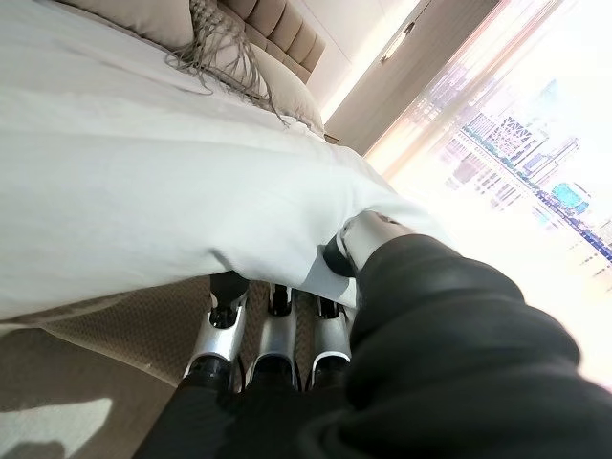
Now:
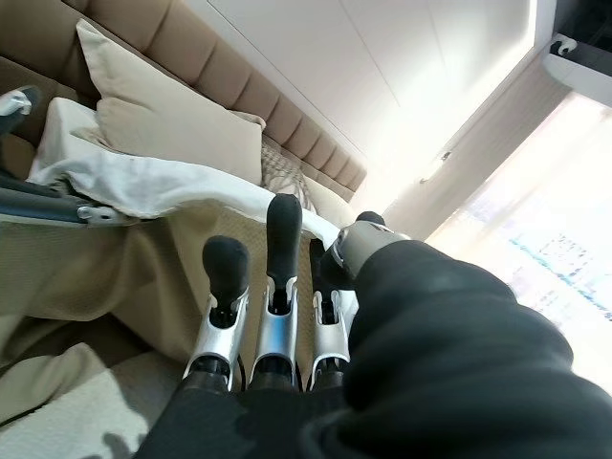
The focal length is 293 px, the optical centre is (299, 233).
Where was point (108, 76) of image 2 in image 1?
out of view
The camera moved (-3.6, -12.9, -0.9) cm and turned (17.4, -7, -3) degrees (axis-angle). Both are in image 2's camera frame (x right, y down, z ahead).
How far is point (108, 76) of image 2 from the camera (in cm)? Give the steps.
Match in image 1: out of view, so can't triangulate
Depth: about 85.5 cm
